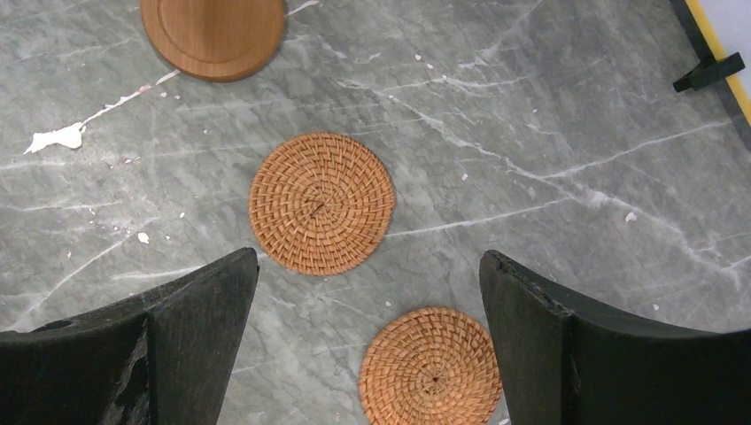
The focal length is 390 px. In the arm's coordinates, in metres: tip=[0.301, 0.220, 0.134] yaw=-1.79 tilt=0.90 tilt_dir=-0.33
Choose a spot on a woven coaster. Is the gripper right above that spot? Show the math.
Woven coaster: pixel (321, 189)
Where the gripper would land: (353, 241)
Gap right in the picture ≈ -0.021 m
Gap up in the picture ≈ 0.035 m
Picture right, in the arm's axes = (cos(yaw), sin(yaw)) = (cos(-1.79), sin(-1.79)) = (-0.217, -0.976)
Picture up, in the arm's axes = (-sin(yaw), cos(yaw)) = (0.976, -0.217)
Move = gap right * picture right + gap up * picture up = -0.021 * (-0.217, -0.976) + 0.035 * (0.976, -0.217) = (0.039, 0.013) m
Target = tip + move = (0.301, 0.220) + (0.039, 0.013) = (0.340, 0.233) m
Distance to move = sqrt(0.039^2 + 0.013^2) = 0.041 m
Lined up (within 0.02 m)? 0.041 >= 0.02, so no
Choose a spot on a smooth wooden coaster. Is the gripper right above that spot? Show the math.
Smooth wooden coaster: pixel (214, 37)
Where the gripper would land: (353, 241)
Gap right in the picture ≈ -0.092 m
Gap up in the picture ≈ 0.136 m
Picture right, in the arm's axes = (cos(yaw), sin(yaw)) = (cos(-1.79), sin(-1.79)) = (-0.217, -0.976)
Picture up, in the arm's axes = (-sin(yaw), cos(yaw)) = (0.976, -0.217)
Move = gap right * picture right + gap up * picture up = -0.092 * (-0.217, -0.976) + 0.136 * (0.976, -0.217) = (0.153, 0.060) m
Target = tip + move = (0.301, 0.220) + (0.153, 0.060) = (0.454, 0.280) m
Distance to move = sqrt(0.153^2 + 0.060^2) = 0.164 m
Lined up (within 0.02 m)? 0.164 >= 0.02, so no
